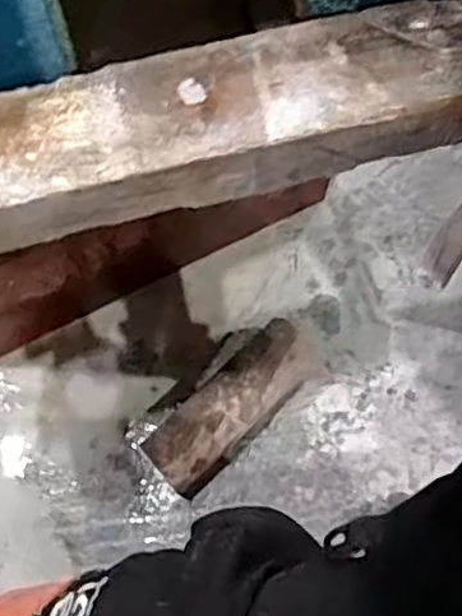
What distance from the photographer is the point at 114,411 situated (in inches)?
43.79

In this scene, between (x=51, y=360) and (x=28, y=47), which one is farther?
(x=51, y=360)

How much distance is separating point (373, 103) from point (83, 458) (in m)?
0.730

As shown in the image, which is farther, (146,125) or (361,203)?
(361,203)

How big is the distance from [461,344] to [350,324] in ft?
0.544

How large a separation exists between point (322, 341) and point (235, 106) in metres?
0.632

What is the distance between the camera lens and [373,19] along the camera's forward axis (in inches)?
22.74

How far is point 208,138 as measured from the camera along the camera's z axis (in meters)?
0.550

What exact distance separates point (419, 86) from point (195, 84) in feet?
0.549

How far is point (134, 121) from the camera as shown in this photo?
55.6cm

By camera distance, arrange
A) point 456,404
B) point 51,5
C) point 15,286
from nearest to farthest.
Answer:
1. point 51,5
2. point 15,286
3. point 456,404

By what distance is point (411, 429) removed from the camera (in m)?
1.110

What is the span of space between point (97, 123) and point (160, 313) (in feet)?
2.009

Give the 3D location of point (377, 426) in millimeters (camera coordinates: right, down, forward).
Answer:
(213, 173, 1111)

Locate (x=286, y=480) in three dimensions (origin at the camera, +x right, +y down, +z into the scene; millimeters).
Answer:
(78, 245, 1079)

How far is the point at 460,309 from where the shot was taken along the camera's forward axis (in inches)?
45.03

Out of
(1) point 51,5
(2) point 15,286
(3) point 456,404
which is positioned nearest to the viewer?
(1) point 51,5

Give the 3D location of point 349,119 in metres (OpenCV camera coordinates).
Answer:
(0.088, -0.141, 0.561)

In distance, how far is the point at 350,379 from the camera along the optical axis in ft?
3.700

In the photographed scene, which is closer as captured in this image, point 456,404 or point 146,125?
point 146,125

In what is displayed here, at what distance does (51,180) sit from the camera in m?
0.545

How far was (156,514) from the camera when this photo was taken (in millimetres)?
1077

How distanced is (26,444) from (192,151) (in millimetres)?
685
